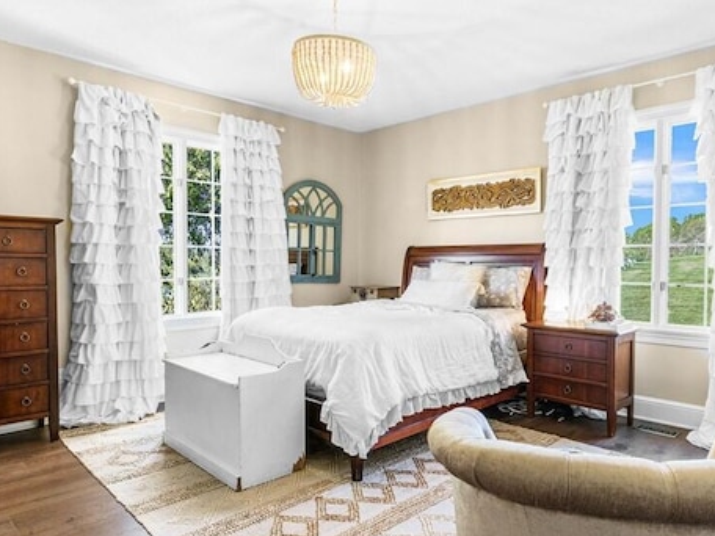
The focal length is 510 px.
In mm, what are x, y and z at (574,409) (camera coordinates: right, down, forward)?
(1773, 1157, 3992)

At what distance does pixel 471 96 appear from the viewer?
4718mm

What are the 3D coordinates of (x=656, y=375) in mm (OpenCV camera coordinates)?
(2301, 827, 3729)

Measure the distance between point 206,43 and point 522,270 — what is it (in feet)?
9.92

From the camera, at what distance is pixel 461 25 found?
334 centimetres

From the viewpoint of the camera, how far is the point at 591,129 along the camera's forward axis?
3.94 m

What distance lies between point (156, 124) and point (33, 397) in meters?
2.28

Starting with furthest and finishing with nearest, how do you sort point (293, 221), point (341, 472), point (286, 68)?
point (293, 221), point (286, 68), point (341, 472)

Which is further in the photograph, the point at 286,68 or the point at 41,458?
the point at 286,68

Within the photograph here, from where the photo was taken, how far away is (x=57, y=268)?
386 cm

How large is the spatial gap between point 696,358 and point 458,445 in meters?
3.44

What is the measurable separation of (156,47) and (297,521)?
3349 mm

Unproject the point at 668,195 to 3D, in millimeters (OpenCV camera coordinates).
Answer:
(2345, -548, 3673)

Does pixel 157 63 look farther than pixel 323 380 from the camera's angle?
Yes

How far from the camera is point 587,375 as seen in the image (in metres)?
3.51

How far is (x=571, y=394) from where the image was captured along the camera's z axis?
3595mm

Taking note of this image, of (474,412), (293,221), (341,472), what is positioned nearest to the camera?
(474,412)

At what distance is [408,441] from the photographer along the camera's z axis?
134 inches

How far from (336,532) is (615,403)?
2.21 metres

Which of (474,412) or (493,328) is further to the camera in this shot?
(493,328)

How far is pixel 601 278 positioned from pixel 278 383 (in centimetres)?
262

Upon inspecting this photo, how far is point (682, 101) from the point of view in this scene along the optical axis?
357cm

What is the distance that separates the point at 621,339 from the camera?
348 cm
